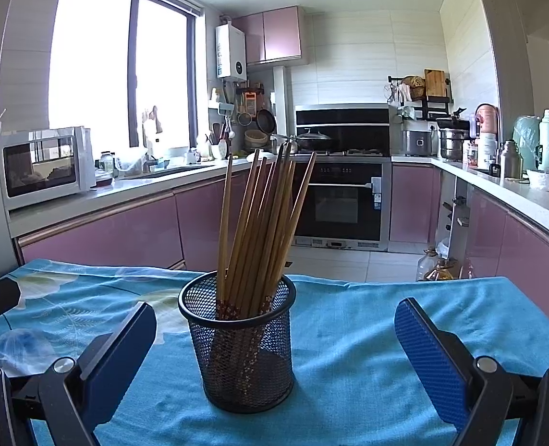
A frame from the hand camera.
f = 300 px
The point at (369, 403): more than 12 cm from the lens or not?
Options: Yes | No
Yes

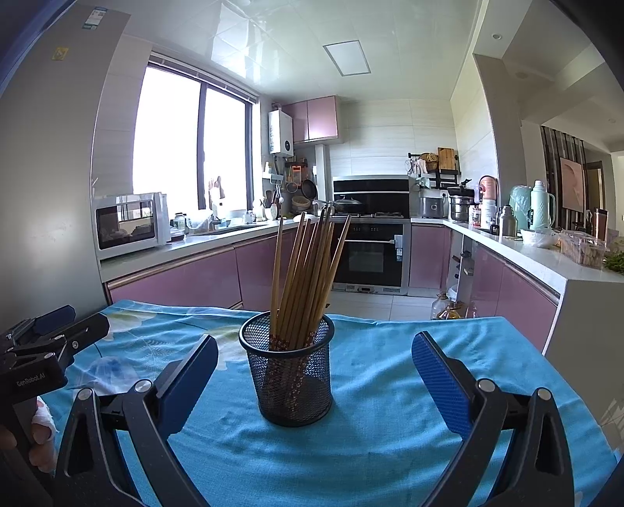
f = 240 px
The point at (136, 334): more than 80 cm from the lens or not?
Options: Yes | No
No

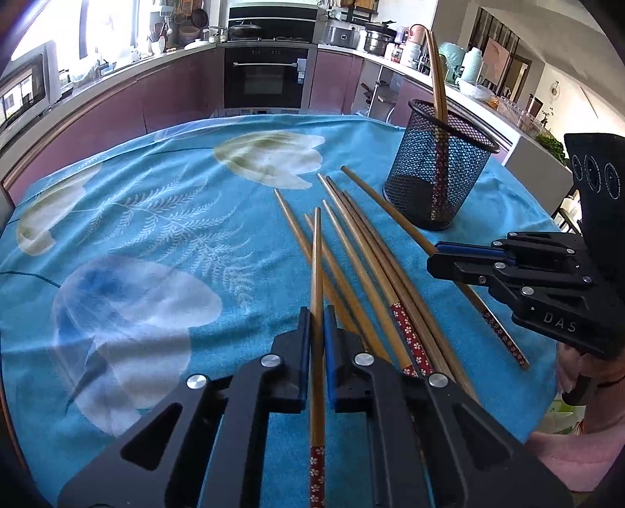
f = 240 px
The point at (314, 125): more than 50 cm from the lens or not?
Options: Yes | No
No

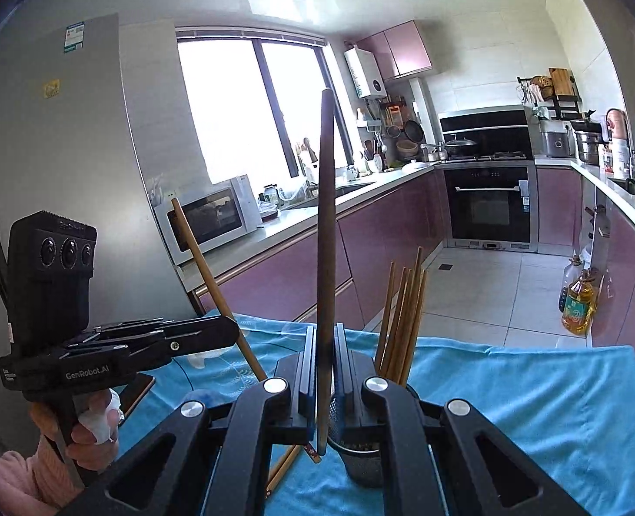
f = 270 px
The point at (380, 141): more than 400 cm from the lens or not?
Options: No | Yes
No

